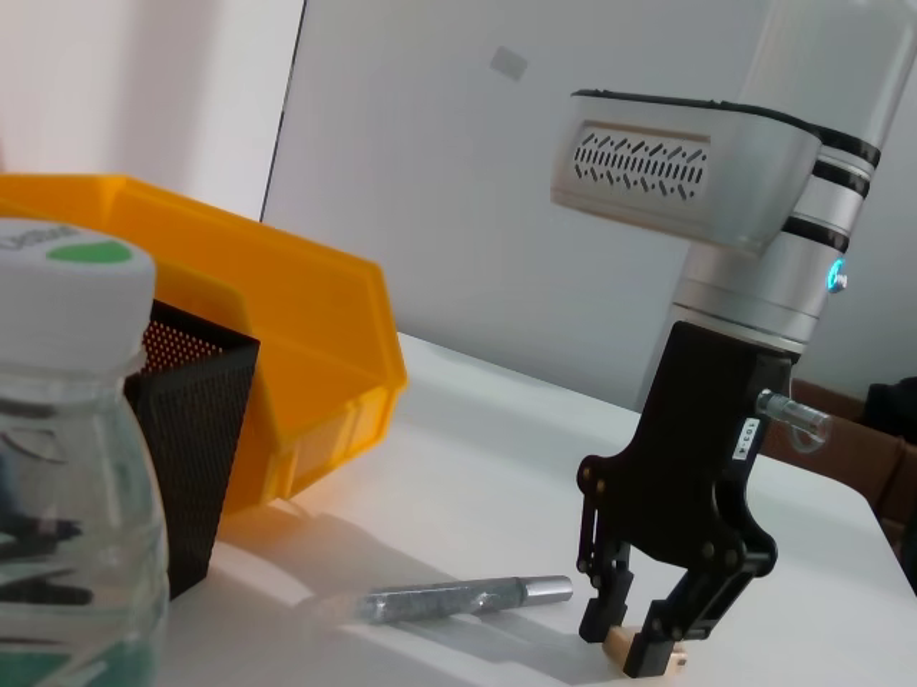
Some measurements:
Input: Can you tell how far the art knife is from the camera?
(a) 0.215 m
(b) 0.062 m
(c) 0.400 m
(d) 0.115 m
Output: c
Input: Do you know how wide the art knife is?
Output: 0.015 m
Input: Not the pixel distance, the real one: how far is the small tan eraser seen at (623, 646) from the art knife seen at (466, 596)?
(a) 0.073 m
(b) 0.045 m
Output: a
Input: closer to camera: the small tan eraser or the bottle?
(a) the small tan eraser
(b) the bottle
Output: b
